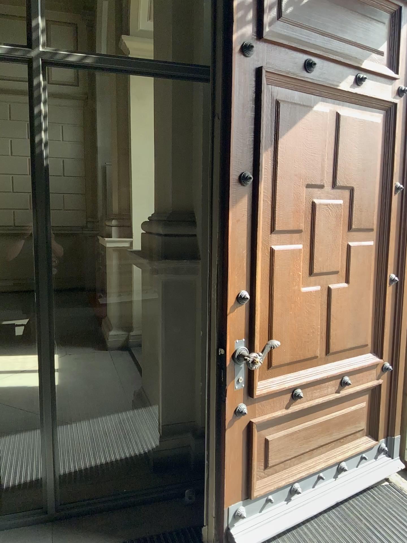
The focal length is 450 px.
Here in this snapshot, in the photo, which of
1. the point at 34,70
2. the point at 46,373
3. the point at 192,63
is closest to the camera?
the point at 34,70

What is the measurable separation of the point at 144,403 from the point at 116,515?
1.07 meters

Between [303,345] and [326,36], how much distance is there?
150 centimetres

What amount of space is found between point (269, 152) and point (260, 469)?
4.94ft

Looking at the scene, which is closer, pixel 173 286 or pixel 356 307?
pixel 356 307

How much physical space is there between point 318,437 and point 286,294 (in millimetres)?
838

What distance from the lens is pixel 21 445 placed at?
10.2 ft

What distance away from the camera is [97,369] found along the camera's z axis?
4625 mm

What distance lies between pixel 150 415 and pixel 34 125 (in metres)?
2.03

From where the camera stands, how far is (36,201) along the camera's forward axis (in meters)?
2.22

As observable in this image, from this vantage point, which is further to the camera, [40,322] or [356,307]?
[356,307]

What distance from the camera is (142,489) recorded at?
2.54 meters

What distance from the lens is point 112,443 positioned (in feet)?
10.2

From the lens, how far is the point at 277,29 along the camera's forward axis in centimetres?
198

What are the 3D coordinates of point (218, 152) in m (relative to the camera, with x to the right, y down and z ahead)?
(0.07, -0.48, 1.91)

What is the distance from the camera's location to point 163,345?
2967mm

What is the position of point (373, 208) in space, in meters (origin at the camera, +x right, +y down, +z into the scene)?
(0.94, -0.32, 2.49)

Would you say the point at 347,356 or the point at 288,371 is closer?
the point at 288,371

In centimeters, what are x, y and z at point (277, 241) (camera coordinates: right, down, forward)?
(35, -11, 210)

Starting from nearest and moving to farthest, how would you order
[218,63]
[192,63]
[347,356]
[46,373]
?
[218,63] < [46,373] < [347,356] < [192,63]

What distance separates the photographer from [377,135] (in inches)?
95.5

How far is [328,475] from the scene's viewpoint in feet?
8.02

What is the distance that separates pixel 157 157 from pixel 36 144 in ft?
3.84
